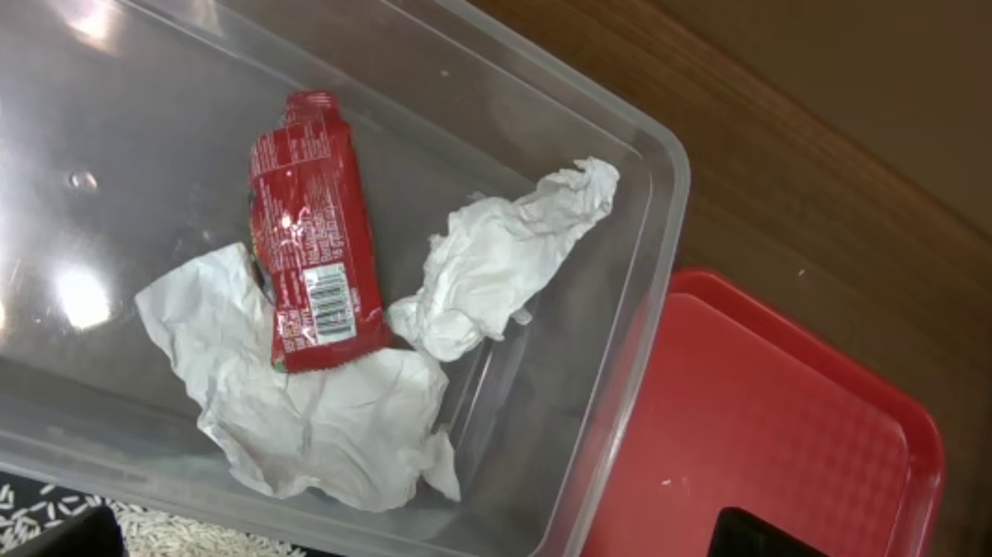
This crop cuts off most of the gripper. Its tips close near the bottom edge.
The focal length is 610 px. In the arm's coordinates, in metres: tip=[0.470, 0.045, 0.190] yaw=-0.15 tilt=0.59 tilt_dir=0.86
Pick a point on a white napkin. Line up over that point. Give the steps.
White napkin: pixel (327, 431)
Spot straight below the gripper: (284, 420)
Gap right in the picture ≈ 0.020 m
Gap up in the picture ≈ -0.006 m
Picture right, in the arm's axes = (cos(yaw), sin(yaw)) = (cos(-0.15), sin(-0.15)) = (0.989, -0.149)
Picture up, in the arm's axes = (-sin(yaw), cos(yaw)) = (0.149, 0.989)
Move = gap right · picture right + gap up · picture up = 0.020 · (0.989, -0.149) + (-0.006) · (0.149, 0.989) = (0.019, -0.009) m
Goal = tip + move = (0.470, 0.045) + (0.019, -0.009) = (0.489, 0.036) m
Distance to move = √(0.019² + (-0.009)²) = 0.021 m
Lined up before moving (within 0.02 m)? 0.021 ≥ 0.02, so no
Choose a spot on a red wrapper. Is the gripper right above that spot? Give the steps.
Red wrapper: pixel (311, 221)
Spot straight below the gripper: (284, 420)
Gap right in the picture ≈ 0.010 m
Gap up in the picture ≈ 0.082 m
Picture right, in the arm's axes = (cos(yaw), sin(yaw)) = (cos(-0.15), sin(-0.15)) = (0.989, -0.149)
Picture up, in the arm's axes = (-sin(yaw), cos(yaw)) = (0.149, 0.989)
Move = gap right · picture right + gap up · picture up = 0.010 · (0.989, -0.149) + 0.082 · (0.149, 0.989) = (0.022, 0.080) m
Goal = tip + move = (0.470, 0.045) + (0.022, 0.080) = (0.492, 0.125) m
Distance to move = √(0.022² + 0.080²) = 0.083 m
Lined up (within 0.02 m)? 0.083 ≥ 0.02, so no
